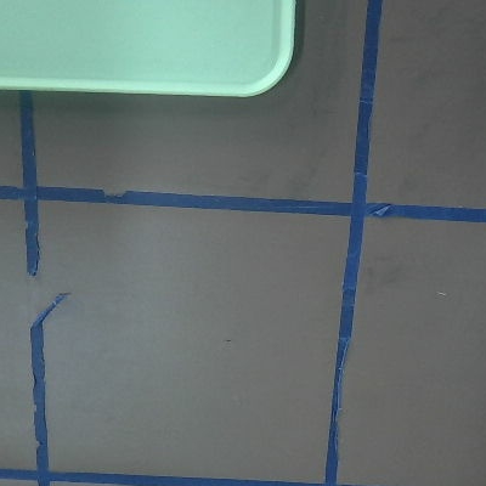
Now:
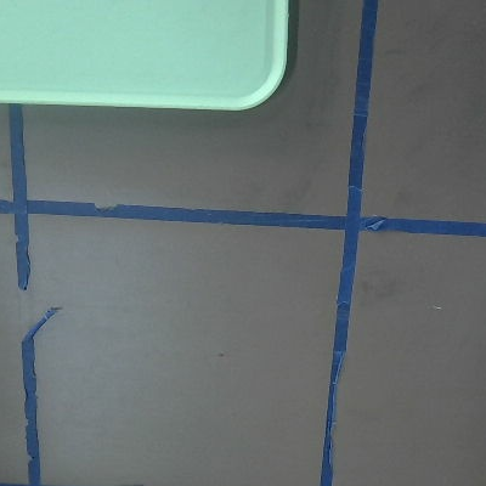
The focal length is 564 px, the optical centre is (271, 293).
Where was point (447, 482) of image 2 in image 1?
[452, 468]
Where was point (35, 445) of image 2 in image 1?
[44, 431]
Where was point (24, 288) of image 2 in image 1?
[34, 274]
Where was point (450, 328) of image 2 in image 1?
[454, 314]
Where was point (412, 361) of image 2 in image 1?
[417, 347]
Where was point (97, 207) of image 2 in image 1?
[106, 193]
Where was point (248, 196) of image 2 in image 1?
[255, 182]
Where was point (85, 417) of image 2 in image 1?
[93, 403]
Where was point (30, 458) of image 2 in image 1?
[39, 444]
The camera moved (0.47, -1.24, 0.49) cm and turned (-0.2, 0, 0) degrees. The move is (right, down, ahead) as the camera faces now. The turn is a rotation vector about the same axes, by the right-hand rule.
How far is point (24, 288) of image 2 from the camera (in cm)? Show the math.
Same point in image 1: (34, 274)
Lens distortion: small
Without the rotation = (34, 274) rotated by (0.2, 0, 0) degrees = (34, 272)
Parallax in y = 272 - 288 = -16 px
Pixels from centre = 272 - 293 = -21 px
Depth = (focal length * move down - pixels from centre * move ahead) / parallax = (564 * (-1.24) - (-21) * 0.49) / (-16) = (-699.36 - (-10.29)) / (-16) = -689.07 / (-16) = 43.1 cm
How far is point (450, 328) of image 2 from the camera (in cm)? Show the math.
Same point in image 1: (454, 314)
Lens distortion: small
Without the rotation = (454, 314) rotated by (0.2, 0, 0) degrees = (454, 312)
Parallax in y = 312 - 328 = -16 px
Pixels from centre = 312 - 293 = 19 px
Depth = (focal length * move down - pixels from centre * move ahead) / parallax = (564 * (-1.24) - 19 * 0.49) / (-16) = (-699.36 - 9.31) / (-16) = -708.67 / (-16) = 44.3 cm
